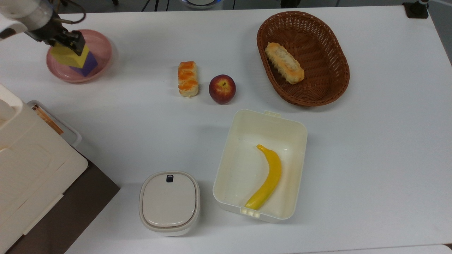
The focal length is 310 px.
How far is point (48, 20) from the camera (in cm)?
66.7
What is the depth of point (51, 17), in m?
0.68
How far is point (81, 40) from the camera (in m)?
0.76
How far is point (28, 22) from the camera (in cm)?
62.2
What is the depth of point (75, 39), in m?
0.73
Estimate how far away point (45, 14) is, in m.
0.64
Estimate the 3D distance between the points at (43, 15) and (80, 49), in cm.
15.0
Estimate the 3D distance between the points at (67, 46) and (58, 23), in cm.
7.6
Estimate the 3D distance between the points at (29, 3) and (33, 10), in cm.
1.8
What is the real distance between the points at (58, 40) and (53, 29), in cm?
5.5
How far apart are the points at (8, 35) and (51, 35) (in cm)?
8.3
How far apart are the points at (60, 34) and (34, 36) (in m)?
0.05
